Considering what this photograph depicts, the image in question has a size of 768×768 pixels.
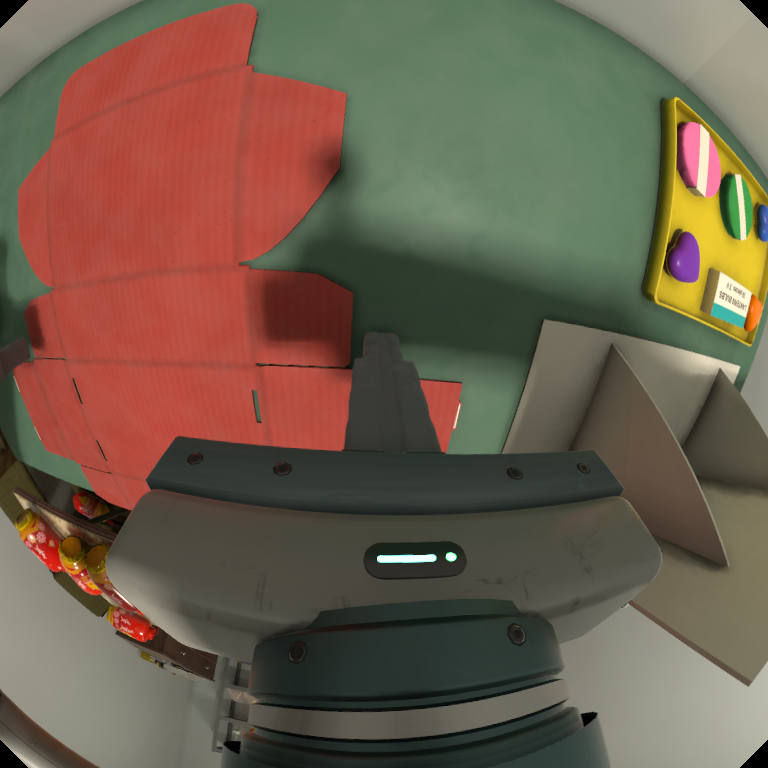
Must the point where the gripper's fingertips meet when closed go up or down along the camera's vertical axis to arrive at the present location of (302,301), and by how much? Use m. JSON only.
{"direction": "up", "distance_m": 0.035}

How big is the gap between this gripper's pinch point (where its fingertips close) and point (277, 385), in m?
0.092

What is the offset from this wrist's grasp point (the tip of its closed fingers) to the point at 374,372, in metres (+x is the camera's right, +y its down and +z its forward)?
(-0.002, 0.017, -0.062)

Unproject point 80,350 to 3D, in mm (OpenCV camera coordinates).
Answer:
(-304, -34, 211)

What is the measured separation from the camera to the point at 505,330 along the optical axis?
0.753 feet

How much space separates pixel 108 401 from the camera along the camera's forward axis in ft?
0.786

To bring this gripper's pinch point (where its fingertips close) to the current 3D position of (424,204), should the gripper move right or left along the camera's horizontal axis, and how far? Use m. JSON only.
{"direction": "right", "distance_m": 0.029}

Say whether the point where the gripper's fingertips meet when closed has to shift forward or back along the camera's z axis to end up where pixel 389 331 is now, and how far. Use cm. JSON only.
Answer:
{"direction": "forward", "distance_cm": 2.0}

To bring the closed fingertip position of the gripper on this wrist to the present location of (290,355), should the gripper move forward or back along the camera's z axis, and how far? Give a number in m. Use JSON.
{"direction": "forward", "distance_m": 0.022}

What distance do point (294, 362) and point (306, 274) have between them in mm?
67

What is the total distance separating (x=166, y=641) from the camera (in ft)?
3.896

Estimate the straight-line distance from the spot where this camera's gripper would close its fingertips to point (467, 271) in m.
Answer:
0.084

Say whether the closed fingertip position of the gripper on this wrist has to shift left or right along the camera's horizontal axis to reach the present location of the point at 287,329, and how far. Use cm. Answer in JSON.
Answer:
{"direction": "left", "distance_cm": 6.7}

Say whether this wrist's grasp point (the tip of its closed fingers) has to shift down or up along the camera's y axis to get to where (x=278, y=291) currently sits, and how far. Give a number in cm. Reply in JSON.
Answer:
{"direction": "up", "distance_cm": 4.2}

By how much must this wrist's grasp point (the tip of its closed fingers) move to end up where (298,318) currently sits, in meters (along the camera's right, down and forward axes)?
(-0.058, -0.024, 0.009)

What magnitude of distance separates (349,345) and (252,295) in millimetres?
80

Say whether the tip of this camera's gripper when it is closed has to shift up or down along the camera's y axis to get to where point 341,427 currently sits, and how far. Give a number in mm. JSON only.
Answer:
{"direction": "down", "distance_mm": 59}

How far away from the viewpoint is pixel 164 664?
1.275 m

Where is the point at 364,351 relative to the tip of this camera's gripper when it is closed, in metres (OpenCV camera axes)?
(-0.008, 0.005, -0.034)

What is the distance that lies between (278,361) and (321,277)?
72mm
